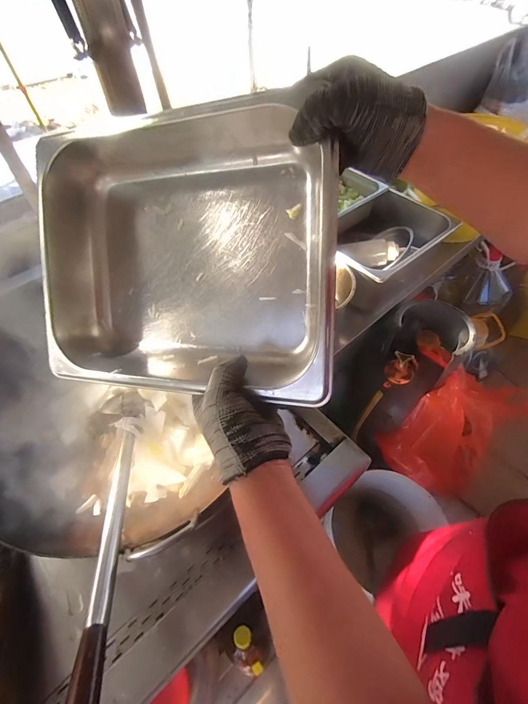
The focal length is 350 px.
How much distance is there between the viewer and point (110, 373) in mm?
373

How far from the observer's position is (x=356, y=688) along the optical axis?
0.237m

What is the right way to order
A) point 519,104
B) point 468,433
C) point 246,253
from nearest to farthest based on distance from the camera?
point 246,253, point 468,433, point 519,104

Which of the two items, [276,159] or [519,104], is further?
[519,104]

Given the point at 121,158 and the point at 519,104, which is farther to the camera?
the point at 519,104

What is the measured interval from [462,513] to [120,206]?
145.9cm

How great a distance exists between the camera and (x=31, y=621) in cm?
56.0

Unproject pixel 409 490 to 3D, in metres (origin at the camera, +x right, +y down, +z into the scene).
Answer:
(0.399, 0.379, 0.979)

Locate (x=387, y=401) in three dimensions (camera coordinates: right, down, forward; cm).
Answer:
(33.7, 13.3, 95.7)

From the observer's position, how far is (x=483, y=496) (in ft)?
4.221

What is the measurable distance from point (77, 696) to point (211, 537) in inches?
12.48

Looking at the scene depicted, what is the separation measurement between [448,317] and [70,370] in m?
0.862

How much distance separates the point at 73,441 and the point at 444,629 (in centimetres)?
60.3

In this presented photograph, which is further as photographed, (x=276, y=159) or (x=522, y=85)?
(x=522, y=85)

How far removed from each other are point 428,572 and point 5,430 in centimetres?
61.7

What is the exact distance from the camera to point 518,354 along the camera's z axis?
1615mm

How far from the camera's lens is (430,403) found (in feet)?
2.834

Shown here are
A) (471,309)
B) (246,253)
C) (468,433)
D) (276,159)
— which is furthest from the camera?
(471,309)

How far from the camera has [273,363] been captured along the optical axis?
1.142 feet

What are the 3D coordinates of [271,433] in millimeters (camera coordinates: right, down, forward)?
(7, 70, 306)

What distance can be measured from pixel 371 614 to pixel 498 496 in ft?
4.279

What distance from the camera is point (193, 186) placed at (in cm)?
37.2

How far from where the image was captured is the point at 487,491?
127.8 cm
